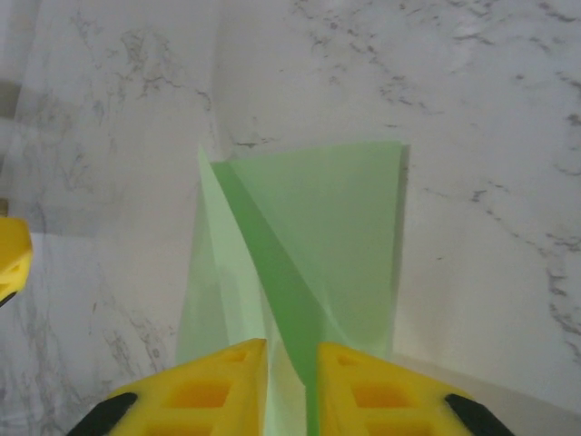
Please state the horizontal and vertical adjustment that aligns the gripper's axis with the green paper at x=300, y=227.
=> Right 0.1 inches; up 0.8 inches.
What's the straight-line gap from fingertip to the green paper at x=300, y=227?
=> 1.7 inches.
